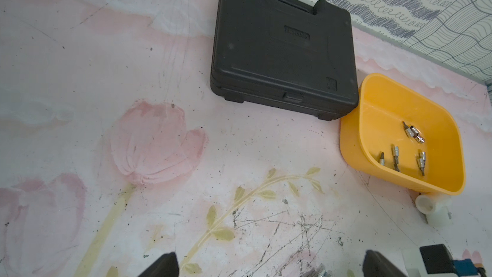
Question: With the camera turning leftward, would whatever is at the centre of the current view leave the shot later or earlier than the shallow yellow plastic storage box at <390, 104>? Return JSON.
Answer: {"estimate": "later"}

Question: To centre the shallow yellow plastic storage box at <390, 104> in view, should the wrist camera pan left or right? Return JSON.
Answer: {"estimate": "right"}

